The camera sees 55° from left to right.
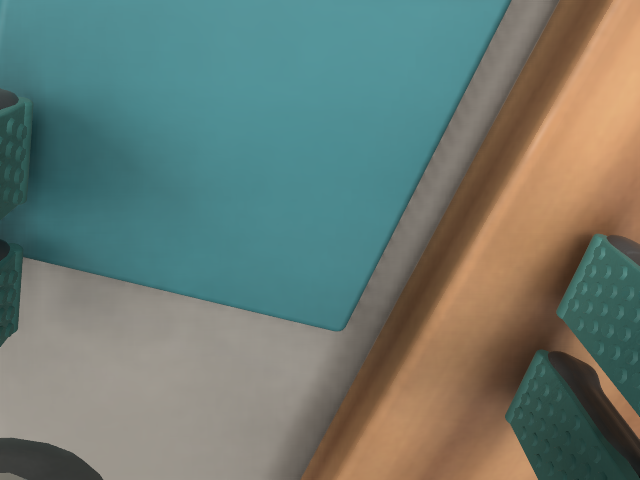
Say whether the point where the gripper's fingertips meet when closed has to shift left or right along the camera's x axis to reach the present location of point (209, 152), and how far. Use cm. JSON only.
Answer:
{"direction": "left", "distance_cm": 1.9}

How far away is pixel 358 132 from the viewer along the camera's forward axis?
128 millimetres

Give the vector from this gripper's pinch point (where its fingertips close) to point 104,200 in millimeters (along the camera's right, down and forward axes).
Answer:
(-41, -17, -1)

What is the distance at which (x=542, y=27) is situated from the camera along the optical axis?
12.8cm

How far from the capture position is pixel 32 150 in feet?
0.394

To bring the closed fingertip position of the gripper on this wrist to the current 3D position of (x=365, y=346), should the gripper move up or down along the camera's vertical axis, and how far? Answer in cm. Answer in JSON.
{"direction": "down", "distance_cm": 2.0}

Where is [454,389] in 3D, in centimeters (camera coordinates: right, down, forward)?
(3.3, 3.7, 14.9)

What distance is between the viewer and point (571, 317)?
12.9cm

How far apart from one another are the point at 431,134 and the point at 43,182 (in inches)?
3.20

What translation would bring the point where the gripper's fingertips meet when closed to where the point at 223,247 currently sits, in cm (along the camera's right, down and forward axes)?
(-1.8, -0.7, 0.8)

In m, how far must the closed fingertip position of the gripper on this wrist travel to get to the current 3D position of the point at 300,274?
0.015

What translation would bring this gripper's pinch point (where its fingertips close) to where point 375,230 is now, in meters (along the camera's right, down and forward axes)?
(0.016, -0.011, 0.012)

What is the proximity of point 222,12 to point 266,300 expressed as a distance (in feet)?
0.216

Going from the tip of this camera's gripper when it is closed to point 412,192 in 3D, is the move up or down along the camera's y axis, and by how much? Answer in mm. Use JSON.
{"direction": "up", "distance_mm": 19}

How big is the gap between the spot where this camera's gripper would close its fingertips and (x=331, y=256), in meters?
0.016

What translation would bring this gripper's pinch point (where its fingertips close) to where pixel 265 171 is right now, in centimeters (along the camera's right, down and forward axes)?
(-0.8, -2.3, 0.1)

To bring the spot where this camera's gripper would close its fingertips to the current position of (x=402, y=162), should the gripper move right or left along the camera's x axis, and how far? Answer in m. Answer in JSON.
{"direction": "right", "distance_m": 0.022}

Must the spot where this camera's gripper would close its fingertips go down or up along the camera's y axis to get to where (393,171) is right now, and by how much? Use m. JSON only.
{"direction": "up", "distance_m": 0.023}

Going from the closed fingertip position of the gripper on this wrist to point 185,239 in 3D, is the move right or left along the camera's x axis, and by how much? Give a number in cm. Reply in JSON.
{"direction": "left", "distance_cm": 2.6}

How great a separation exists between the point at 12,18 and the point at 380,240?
86 mm
